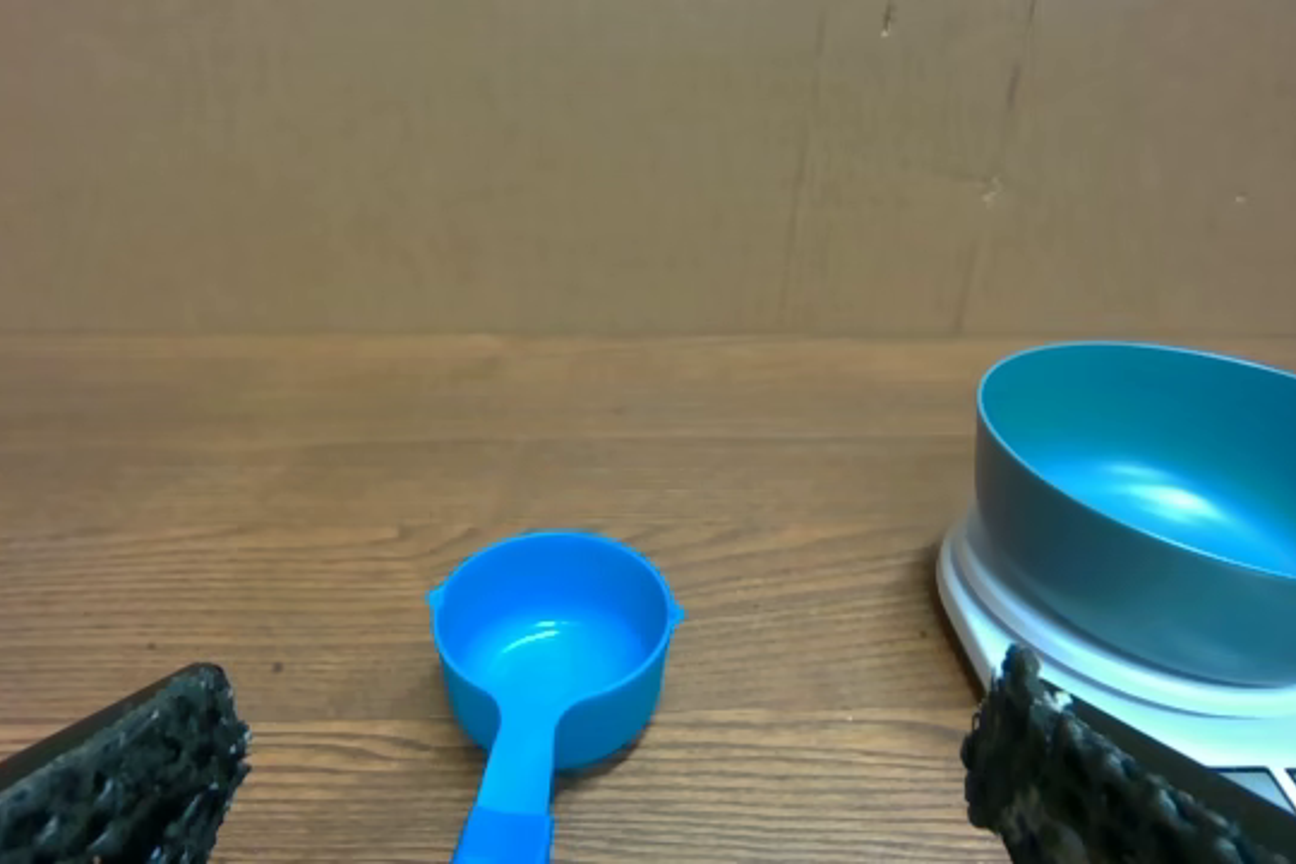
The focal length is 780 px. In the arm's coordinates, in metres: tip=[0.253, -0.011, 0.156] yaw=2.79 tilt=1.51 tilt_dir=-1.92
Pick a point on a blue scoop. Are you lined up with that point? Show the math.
Blue scoop: pixel (555, 608)
Spot straight below the gripper: below the picture
Gap right in the picture ≈ -0.024 m
Gap up in the picture ≈ 0.181 m
Picture right, in the arm's axes = (cos(yaw), sin(yaw)) = (cos(2.79), sin(2.79)) = (-0.939, 0.344)
Picture up, in the arm's axes = (-sin(yaw), cos(yaw)) = (-0.344, -0.939)
Move = gap right * picture right + gap up * picture up = -0.024 * (-0.939, 0.344) + 0.181 * (-0.344, -0.939) = (-0.040, -0.178) m
Target = tip + move = (0.253, -0.011) + (-0.040, -0.178) = (0.213, -0.189) m
Length of the move = sqrt((-0.040)^2 + (-0.178)^2) = 0.182 m
Lined up (within 0.02 m)? 0.182 >= 0.02, so no
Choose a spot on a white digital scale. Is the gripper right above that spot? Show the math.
White digital scale: pixel (1290, 740)
Spot straight below the gripper: below the picture
Gap right in the picture ≈ 0.237 m
Gap up in the picture ≈ 0.116 m
Picture right, in the arm's axes = (cos(yaw), sin(yaw)) = (cos(2.79), sin(2.79)) = (-0.939, 0.344)
Picture up, in the arm's axes = (-sin(yaw), cos(yaw)) = (-0.344, -0.939)
Move = gap right * picture right + gap up * picture up = 0.237 * (-0.939, 0.344) + 0.116 * (-0.344, -0.939) = (-0.262, -0.027) m
Target = tip + move = (0.253, -0.011) + (-0.262, -0.027) = (-0.009, -0.038) m
Length of the move = sqrt((-0.262)^2 + (-0.027)^2) = 0.263 m
Lined up (within 0.02 m)? 0.263 >= 0.02, so no
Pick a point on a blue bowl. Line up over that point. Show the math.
Blue bowl: pixel (1184, 469)
Spot straight below the gripper: below the picture
Gap right in the picture ≈ 0.262 m
Gap up in the picture ≈ 0.238 m
Picture right, in the arm's axes = (cos(yaw), sin(yaw)) = (cos(2.79), sin(2.79)) = (-0.939, 0.344)
Picture up, in the arm's axes = (-sin(yaw), cos(yaw)) = (-0.344, -0.939)
Move = gap right * picture right + gap up * picture up = 0.262 * (-0.939, 0.344) + 0.238 * (-0.344, -0.939) = (-0.328, -0.133) m
Target = tip + move = (0.253, -0.011) + (-0.328, -0.133) = (-0.075, -0.144) m
Length of the move = sqrt((-0.328)^2 + (-0.133)^2) = 0.354 m
Lined up before moving (within 0.02 m)? 0.354 >= 0.02, so no
